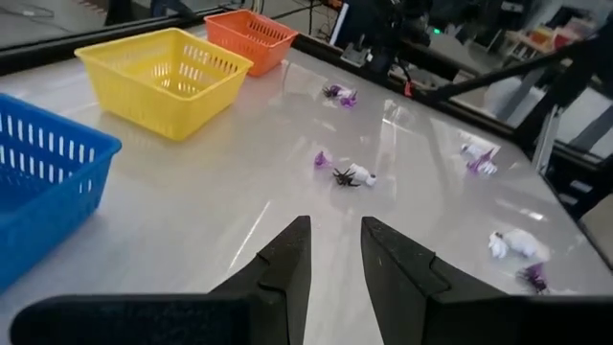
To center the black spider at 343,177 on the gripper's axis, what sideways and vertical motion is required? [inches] Shift 1.1in to the right and 2.7in down.
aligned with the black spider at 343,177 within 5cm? No.
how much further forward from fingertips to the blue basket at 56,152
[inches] Close to 4.1in.
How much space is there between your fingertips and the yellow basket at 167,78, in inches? Approximately 14.8in.
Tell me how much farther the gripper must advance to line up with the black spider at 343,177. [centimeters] About 23.8cm, forward only.
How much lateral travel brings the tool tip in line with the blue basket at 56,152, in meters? Looks like 0.184m to the left.
